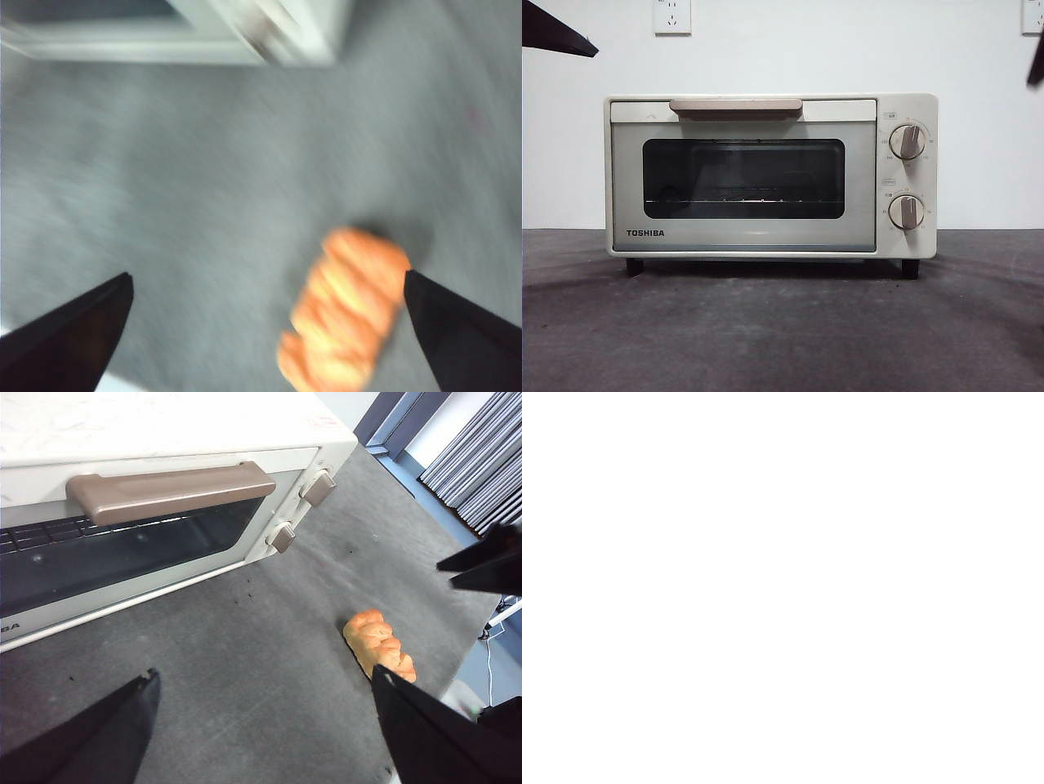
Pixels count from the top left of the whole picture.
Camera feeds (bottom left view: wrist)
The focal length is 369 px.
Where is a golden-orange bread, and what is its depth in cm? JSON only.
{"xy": [379, 646], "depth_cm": 46.1}
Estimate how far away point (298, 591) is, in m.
0.51
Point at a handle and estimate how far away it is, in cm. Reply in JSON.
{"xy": [172, 490], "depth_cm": 21.6}
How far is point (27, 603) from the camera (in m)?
0.26
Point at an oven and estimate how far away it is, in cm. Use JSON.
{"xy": [164, 441], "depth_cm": 21.8}
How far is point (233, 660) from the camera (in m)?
0.39
